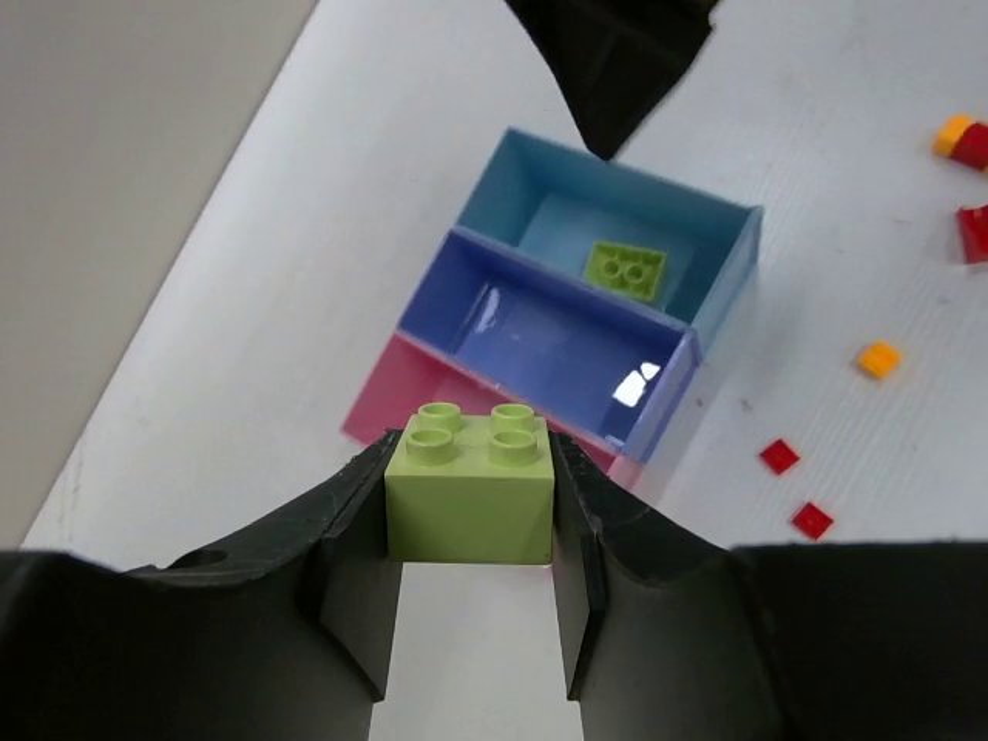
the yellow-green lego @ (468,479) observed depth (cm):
11.2
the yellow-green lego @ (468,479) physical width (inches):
1.2
